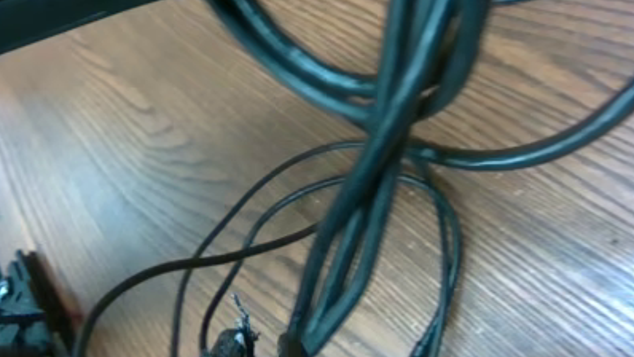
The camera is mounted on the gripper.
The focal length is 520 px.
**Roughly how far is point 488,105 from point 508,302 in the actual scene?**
101 mm.

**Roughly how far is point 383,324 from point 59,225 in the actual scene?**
361 mm.

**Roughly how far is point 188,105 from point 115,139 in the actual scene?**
102 mm.

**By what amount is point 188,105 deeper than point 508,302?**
169 mm.

